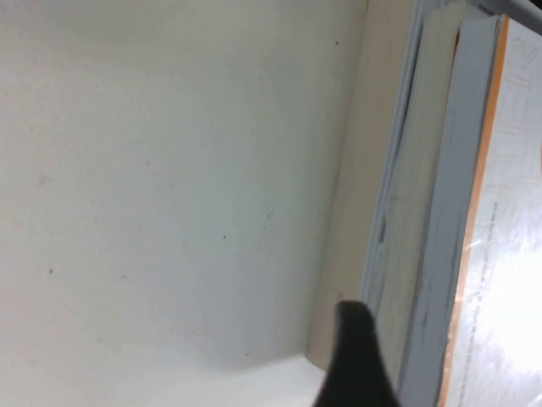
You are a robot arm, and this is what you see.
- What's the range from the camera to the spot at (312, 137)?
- approx. 242 mm
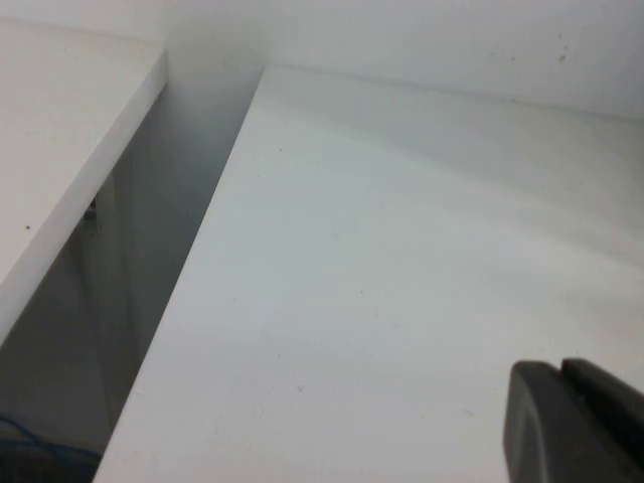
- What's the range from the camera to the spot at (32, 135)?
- approx. 438 mm
